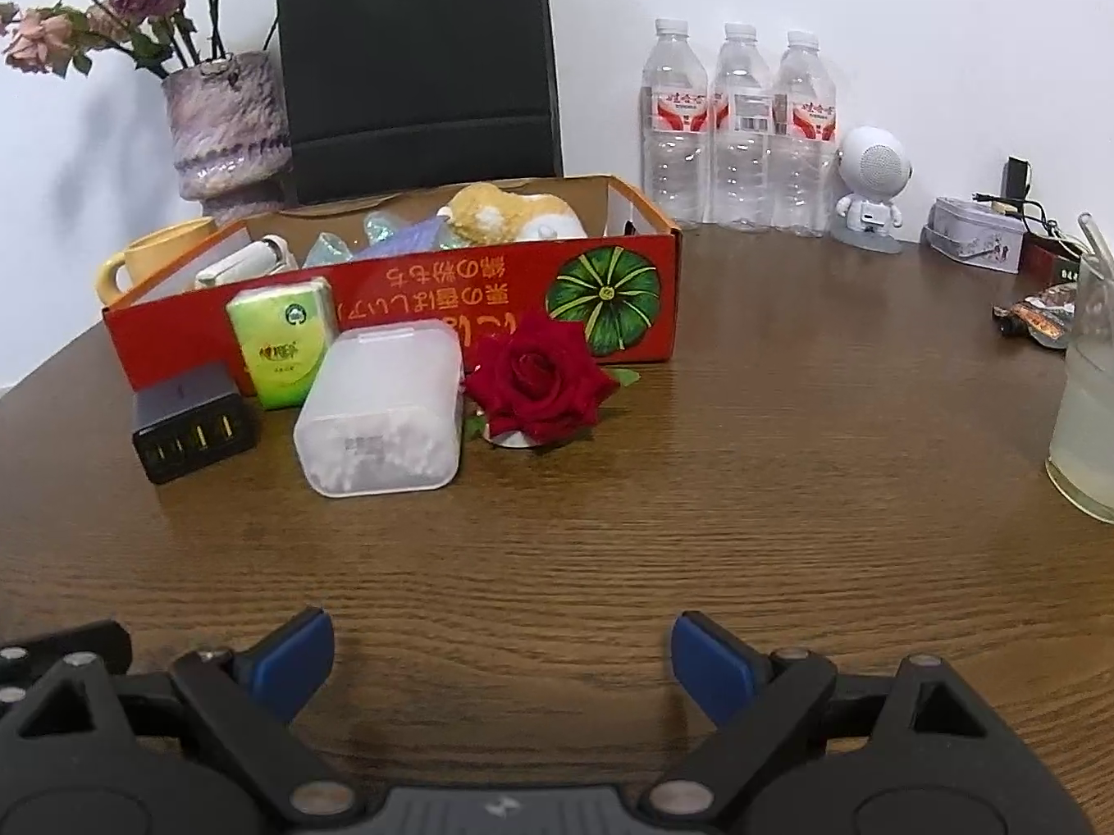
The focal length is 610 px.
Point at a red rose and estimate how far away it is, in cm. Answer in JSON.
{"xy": [534, 380], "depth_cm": 24.1}
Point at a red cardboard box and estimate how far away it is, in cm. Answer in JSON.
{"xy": [169, 328], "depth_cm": 29.9}
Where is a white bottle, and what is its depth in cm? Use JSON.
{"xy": [675, 84], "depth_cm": 48.8}
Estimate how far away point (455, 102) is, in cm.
46.6
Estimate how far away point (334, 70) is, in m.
0.46
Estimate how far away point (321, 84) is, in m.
0.47
